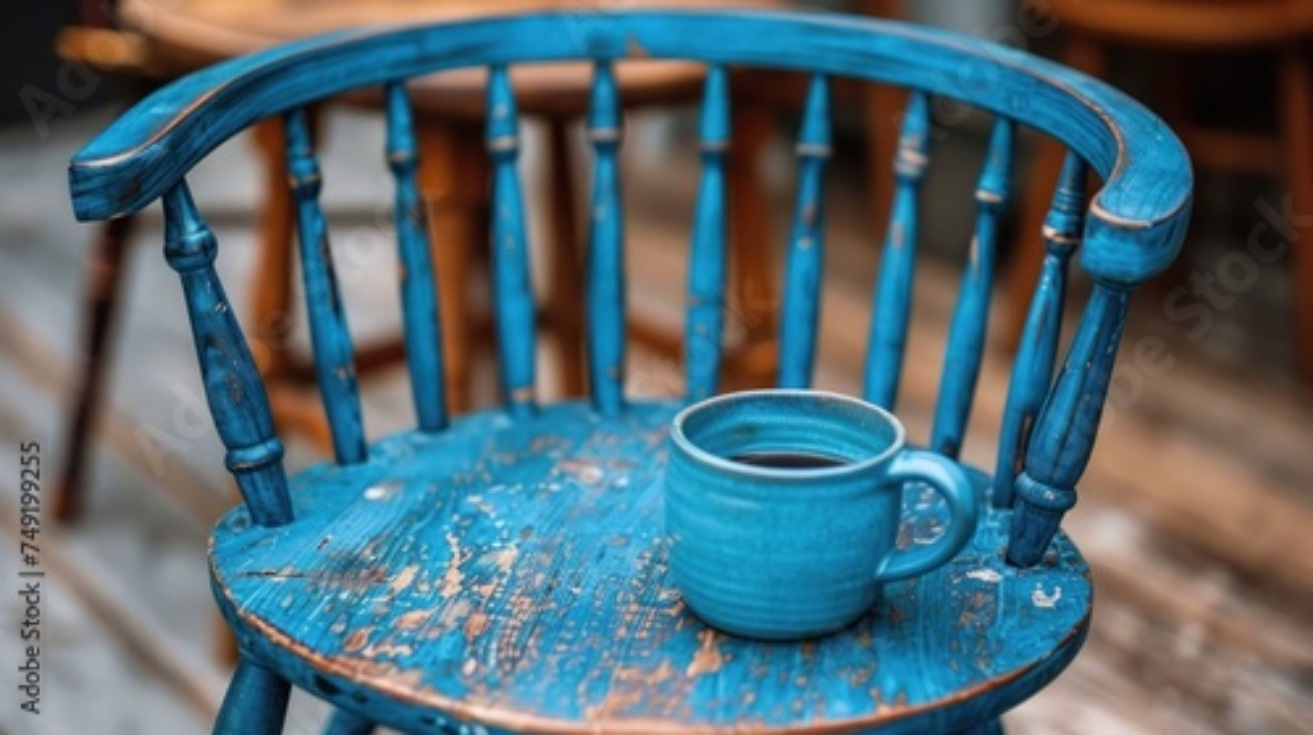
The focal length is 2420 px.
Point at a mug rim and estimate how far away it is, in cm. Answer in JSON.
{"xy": [783, 471], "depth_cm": 90.2}
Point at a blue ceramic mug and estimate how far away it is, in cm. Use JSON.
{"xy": [796, 510], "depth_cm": 90.1}
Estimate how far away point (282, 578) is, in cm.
98.0
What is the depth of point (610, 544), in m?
1.009
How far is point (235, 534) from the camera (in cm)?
102.2
